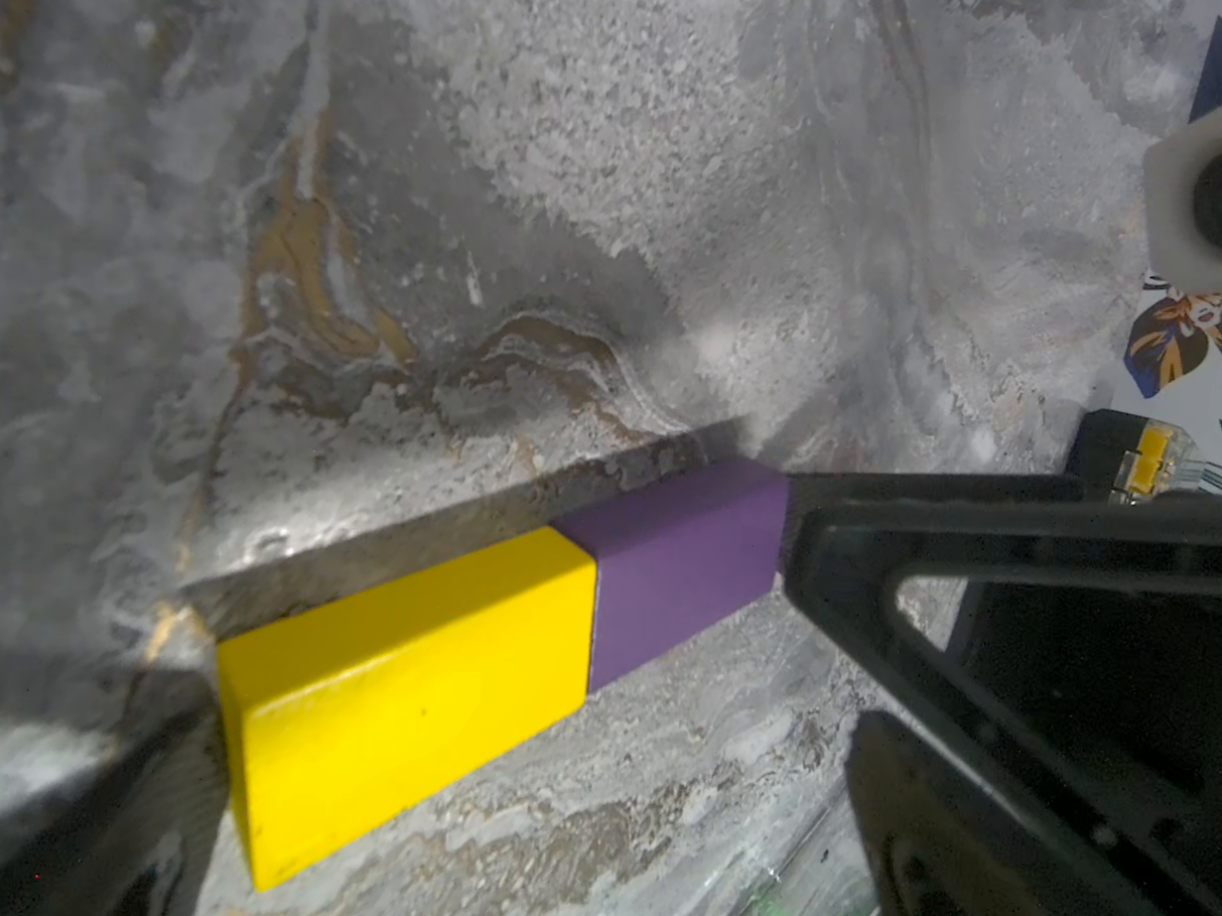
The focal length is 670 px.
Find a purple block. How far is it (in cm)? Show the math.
Pixel: (683, 542)
Opposite edges: (653, 485), (703, 628)
Apparent size = sqrt((703 - 653)^2 + (628 - 485)^2) = 151 px
Actual size: about 3.1 cm
Depth = focal length * actual size / apparent size = 670 * 3.1 / 151 = 13.8 cm
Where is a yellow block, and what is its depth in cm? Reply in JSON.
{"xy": [385, 691], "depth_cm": 9.4}
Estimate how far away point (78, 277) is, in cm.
7.4
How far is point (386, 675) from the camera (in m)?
0.094
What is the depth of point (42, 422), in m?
0.075
